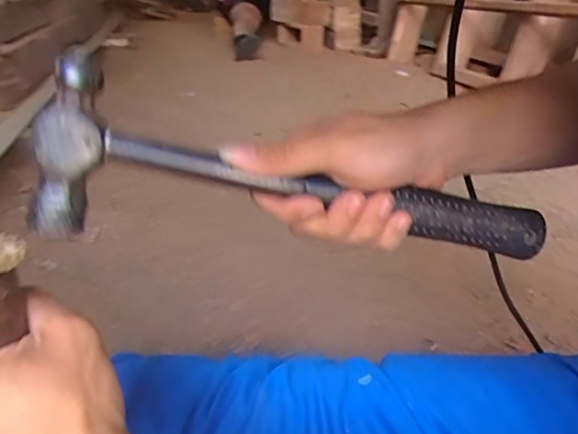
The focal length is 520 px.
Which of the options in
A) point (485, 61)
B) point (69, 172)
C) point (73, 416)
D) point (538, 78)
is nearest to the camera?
point (73, 416)

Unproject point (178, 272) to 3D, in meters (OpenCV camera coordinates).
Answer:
(-0.171, 0.086, 0.807)

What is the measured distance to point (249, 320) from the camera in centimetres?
69.7

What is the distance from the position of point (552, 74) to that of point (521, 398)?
0.744 ft

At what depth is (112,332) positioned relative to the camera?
65.1 centimetres

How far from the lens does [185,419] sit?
0.36m

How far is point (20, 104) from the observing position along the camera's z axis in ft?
3.23

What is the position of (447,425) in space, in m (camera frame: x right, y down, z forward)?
(0.112, 0.146, 0.366)

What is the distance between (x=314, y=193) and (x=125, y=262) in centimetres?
59.4

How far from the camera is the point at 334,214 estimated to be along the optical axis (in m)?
0.30

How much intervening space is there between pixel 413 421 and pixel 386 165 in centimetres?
19.3

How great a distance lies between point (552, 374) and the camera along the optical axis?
1.280 ft

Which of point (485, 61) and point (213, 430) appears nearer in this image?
point (213, 430)

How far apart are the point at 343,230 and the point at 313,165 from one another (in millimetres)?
42

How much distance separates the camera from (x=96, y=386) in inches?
8.73

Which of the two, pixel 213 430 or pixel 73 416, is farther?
pixel 213 430

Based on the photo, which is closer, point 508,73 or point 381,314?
point 381,314

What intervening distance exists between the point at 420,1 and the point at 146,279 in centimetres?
228.2

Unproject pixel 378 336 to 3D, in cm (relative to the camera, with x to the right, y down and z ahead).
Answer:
(11.5, 15.5, 67.2)

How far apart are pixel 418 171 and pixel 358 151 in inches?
1.68

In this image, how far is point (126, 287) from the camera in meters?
0.77

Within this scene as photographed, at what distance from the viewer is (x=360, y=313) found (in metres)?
0.70

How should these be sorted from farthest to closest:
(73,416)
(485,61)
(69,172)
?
(485,61)
(69,172)
(73,416)
